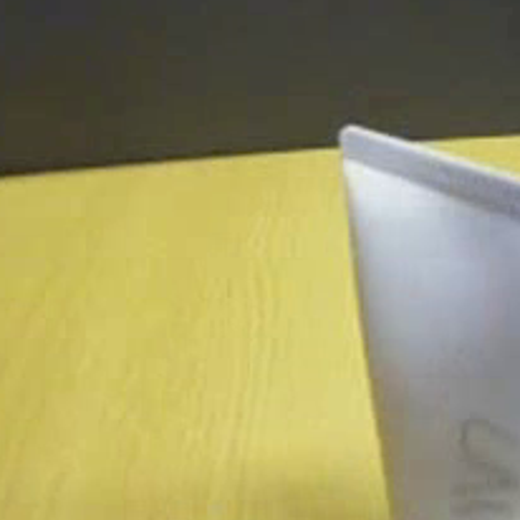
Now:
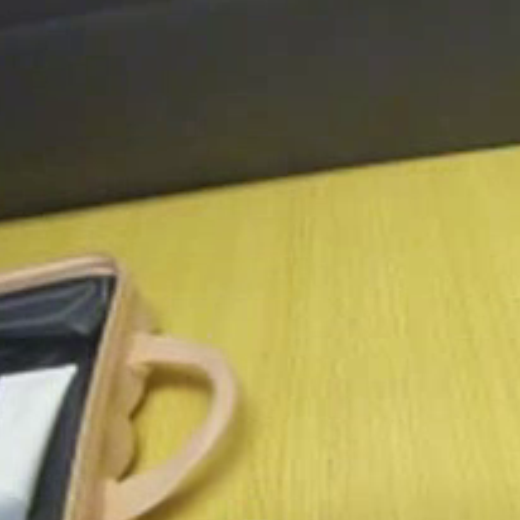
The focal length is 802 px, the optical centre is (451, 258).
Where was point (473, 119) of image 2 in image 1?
[146, 118]
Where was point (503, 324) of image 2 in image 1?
[43, 423]
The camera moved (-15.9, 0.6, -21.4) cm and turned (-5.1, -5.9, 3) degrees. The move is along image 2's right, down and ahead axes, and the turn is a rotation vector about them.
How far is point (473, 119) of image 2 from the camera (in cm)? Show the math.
Same point in image 1: (146, 118)
Lens distortion: too large to triangulate
Depth ~ 66.8 cm
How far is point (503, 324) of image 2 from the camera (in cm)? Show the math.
Same point in image 1: (43, 423)
Lens distortion: too large to triangulate
Depth ~ 51.2 cm
